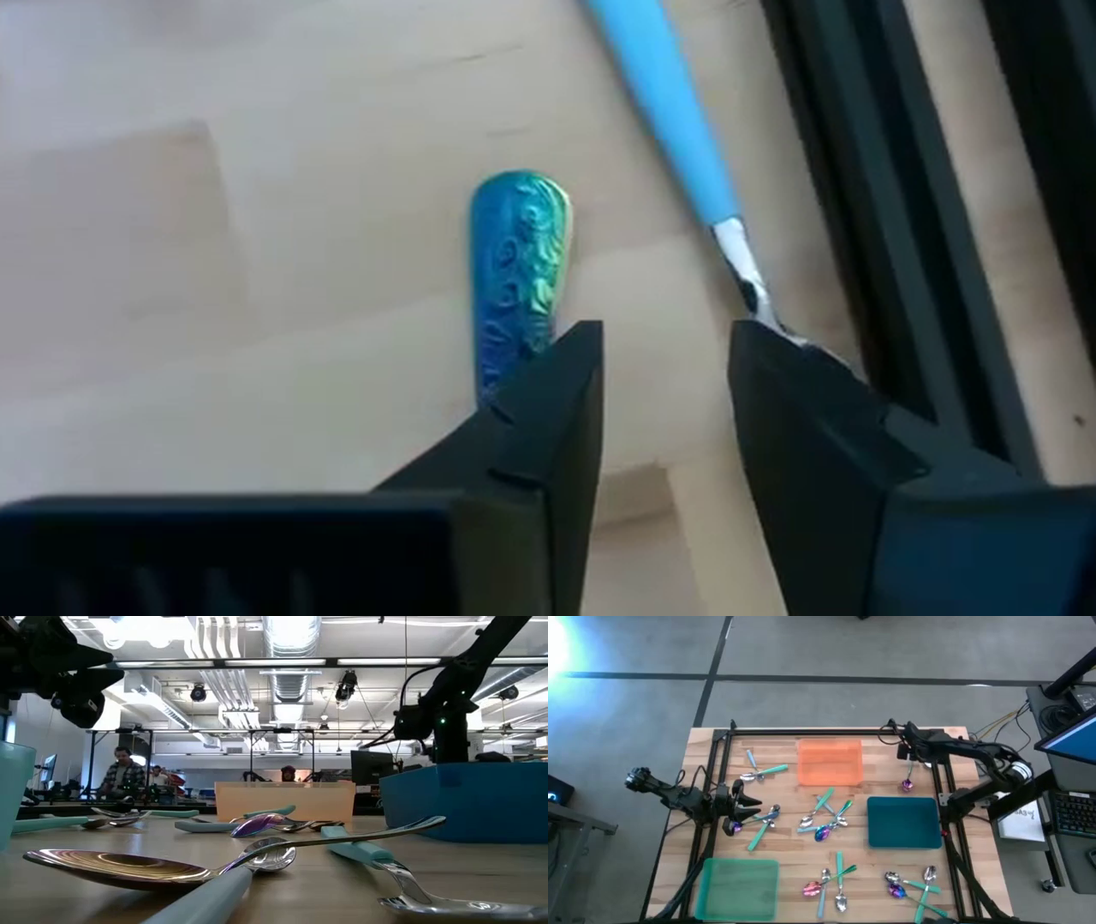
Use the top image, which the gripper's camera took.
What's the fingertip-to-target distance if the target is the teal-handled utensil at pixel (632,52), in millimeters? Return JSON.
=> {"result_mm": 70}
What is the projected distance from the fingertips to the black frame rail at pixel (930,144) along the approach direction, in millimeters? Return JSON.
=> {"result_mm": 45}
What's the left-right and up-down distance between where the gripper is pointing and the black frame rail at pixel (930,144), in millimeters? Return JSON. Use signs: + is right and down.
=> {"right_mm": 55, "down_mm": -26}
